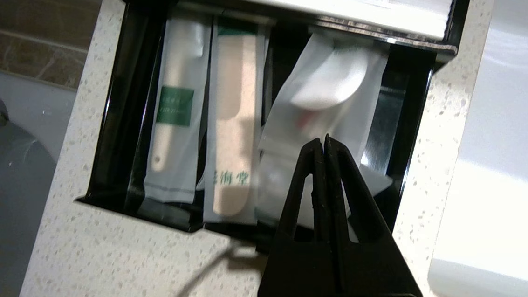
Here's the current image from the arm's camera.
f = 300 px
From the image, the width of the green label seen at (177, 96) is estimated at 2.5 centimeters.
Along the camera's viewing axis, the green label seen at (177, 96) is 22.4 centimeters out.
